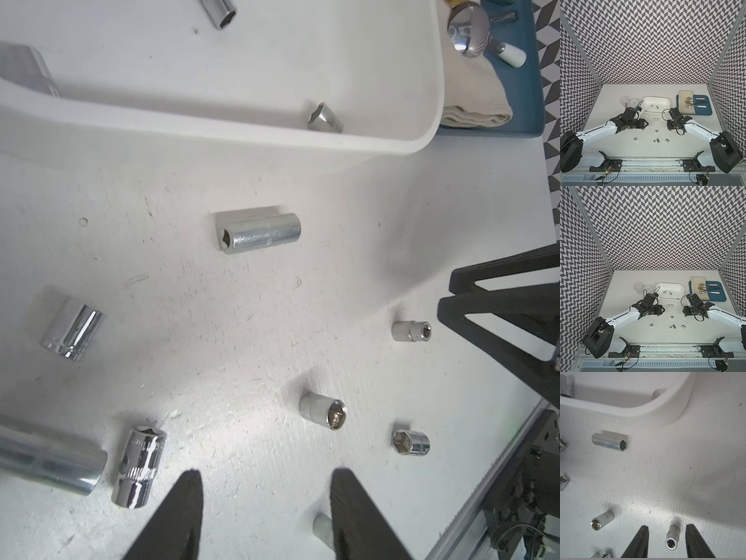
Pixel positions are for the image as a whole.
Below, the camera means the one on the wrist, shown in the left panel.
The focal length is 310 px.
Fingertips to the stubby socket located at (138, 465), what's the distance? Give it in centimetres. approx 6.3 cm
